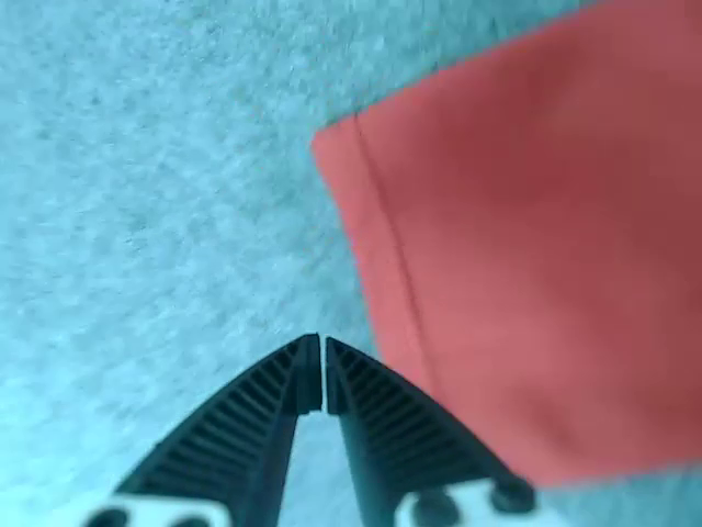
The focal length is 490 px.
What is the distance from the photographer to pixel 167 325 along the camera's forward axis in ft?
0.762

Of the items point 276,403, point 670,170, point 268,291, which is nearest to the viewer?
point 276,403

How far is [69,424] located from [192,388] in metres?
0.077

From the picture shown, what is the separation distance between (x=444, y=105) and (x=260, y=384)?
0.131 m

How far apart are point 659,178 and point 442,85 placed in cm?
8.3

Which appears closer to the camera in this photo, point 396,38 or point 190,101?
point 396,38

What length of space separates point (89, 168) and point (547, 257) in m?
0.215

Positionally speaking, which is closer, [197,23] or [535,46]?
[535,46]

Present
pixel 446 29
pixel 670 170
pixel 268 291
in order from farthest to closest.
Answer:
pixel 268 291
pixel 446 29
pixel 670 170

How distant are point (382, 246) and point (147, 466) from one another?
130 millimetres

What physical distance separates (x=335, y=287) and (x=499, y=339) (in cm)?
6.8

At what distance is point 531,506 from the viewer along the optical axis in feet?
0.241

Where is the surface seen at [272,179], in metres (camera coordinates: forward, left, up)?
(0.212, 0.033, 0.037)

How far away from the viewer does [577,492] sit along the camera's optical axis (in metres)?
0.178

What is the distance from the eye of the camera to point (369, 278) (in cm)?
20.1

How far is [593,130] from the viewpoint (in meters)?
0.174

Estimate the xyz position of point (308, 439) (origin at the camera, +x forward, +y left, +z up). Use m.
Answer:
(0.210, 0.017, -0.074)

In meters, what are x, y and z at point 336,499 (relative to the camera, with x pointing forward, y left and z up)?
(0.207, 0.006, -0.097)

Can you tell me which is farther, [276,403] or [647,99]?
[647,99]

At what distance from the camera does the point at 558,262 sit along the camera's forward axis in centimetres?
17.8

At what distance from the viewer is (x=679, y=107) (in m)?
0.166

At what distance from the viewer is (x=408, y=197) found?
19.5 cm

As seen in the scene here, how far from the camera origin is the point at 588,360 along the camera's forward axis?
0.176 meters
